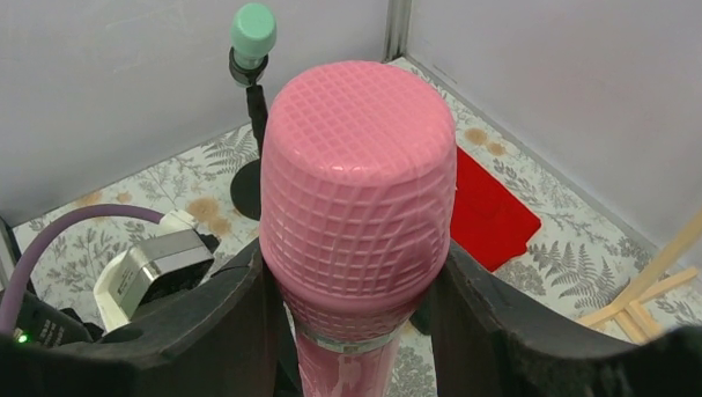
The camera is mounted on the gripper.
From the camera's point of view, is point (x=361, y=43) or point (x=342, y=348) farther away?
Farther: point (x=361, y=43)

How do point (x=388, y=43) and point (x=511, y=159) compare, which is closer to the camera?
Point (x=511, y=159) is closer to the camera.

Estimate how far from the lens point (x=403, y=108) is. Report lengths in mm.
Depth: 96 mm.

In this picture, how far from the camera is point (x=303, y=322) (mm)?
Its depth is about 126 mm.

